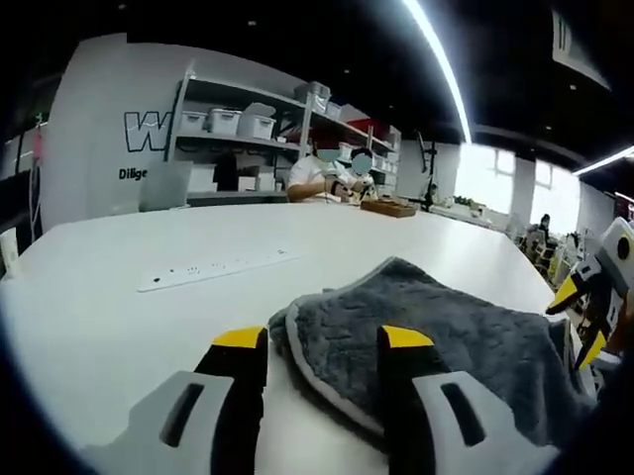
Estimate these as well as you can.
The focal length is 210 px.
**Question:** Give me the depth of the white power strip at pixel column 214, row 269.
**Answer:** Its depth is about 282 mm.

**Question:** Which sits closer to the camera, point column 285, row 73 or the grey towel at pixel column 437, row 332, in this frame?
**Answer:** The grey towel at pixel column 437, row 332.

**Question:** What depth would a depth sensor at the camera report for point column 453, row 203?
**Answer:** Approximately 3025 mm.

**Question:** Determine whether point column 329, row 233 or point column 436, row 278 is closer to the camera.
**Answer:** Point column 436, row 278, by the look of it.

